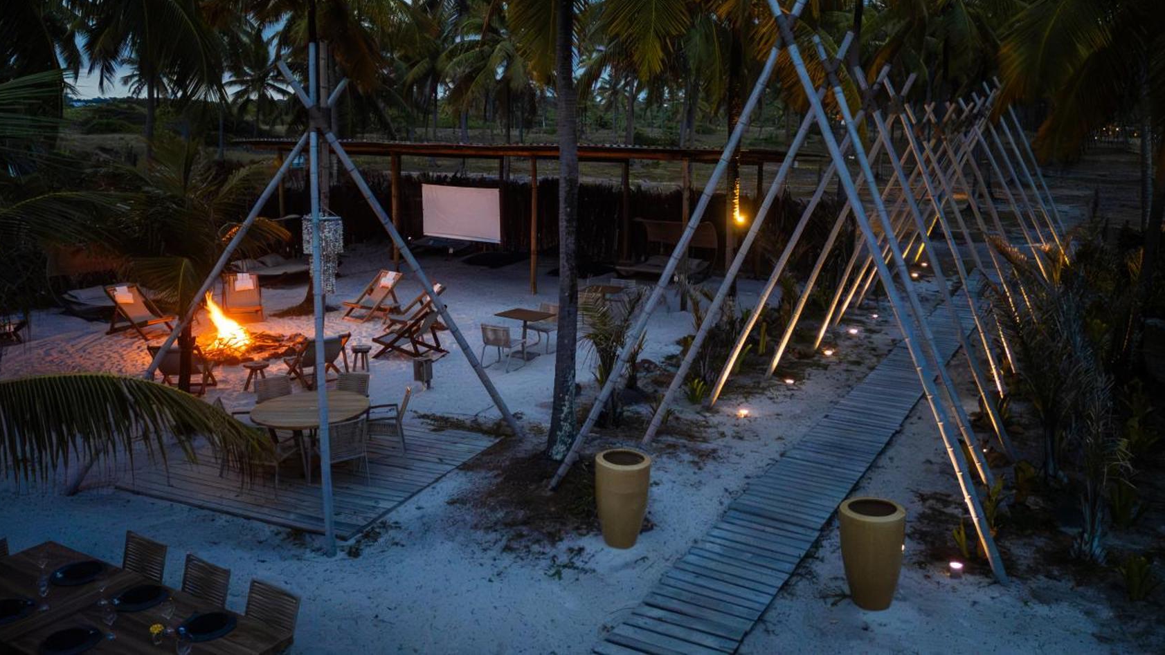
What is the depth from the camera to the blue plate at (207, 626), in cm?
440.0
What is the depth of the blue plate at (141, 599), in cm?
467.6
